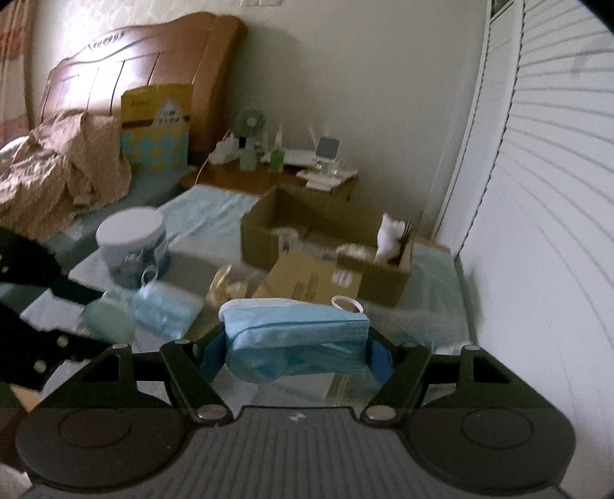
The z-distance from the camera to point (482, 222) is 42.6 cm.
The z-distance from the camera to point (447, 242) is 75.9 cm.
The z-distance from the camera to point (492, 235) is 37.3 cm.
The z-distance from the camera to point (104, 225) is 32.3 cm.
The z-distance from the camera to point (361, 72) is 81.2 cm.
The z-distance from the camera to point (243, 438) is 4.7 cm.
